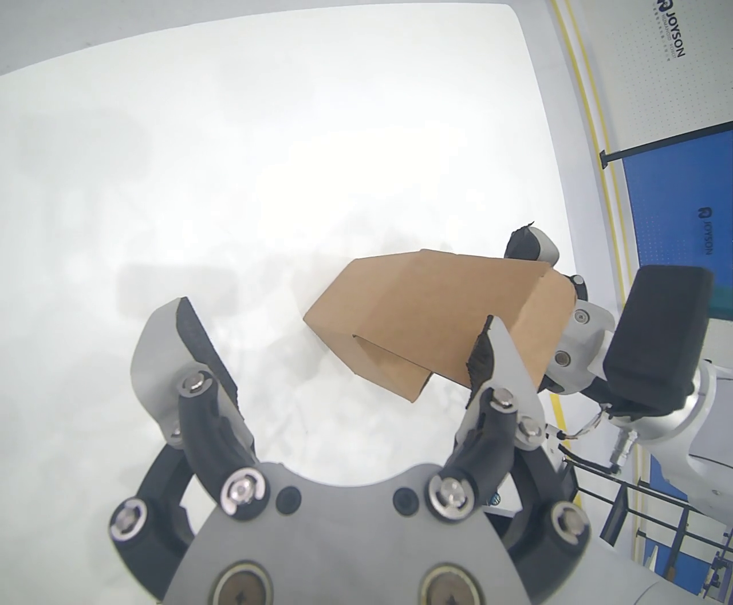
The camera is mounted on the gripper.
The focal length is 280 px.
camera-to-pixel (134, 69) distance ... 15.6 centimetres
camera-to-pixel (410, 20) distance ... 27.4 centimetres
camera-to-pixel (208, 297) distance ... 19.3 centimetres
